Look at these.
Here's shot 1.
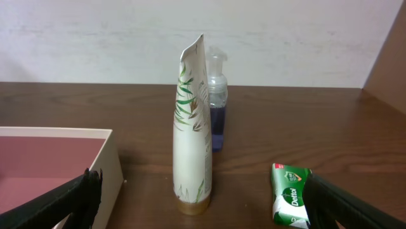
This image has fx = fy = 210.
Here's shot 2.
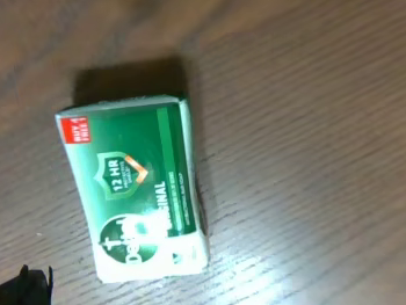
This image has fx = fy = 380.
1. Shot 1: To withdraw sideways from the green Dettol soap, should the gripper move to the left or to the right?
left
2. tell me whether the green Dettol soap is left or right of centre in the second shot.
left
